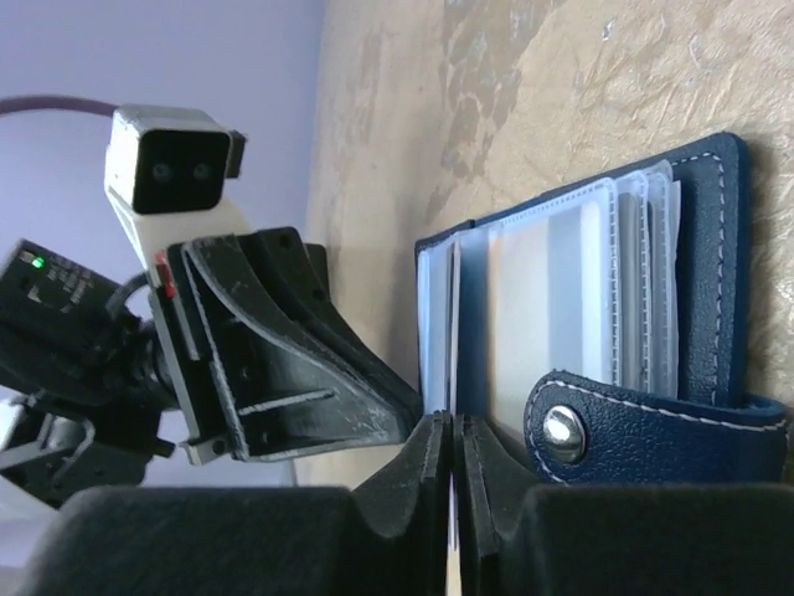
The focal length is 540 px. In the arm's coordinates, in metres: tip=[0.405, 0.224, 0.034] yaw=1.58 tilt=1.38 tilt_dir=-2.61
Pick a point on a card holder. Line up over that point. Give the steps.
Card holder: at (701, 437)
Spot straight below the gripper: (486, 401)
Gap right in the image: about 0.076 m
Gap up in the image: about -0.008 m
Image right, in the arm's axes = (cos(yaw), sin(yaw)) = (cos(1.58), sin(1.58)) = (-0.009, 1.000)
Image up, in the arm's axes = (-sin(yaw), cos(yaw)) = (-1.000, -0.009)
Move = gap right * image right + gap up * image up = 0.076 * (-0.009, 1.000) + (-0.008) * (-1.000, -0.009) = (0.007, 0.076) m
Target = tip + move = (0.405, 0.224) + (0.007, 0.076) = (0.412, 0.300) m
Distance to move = sqrt(0.007^2 + 0.076^2) = 0.076 m
Lined up before the move (within 0.02 m)? 0.076 >= 0.02, so no
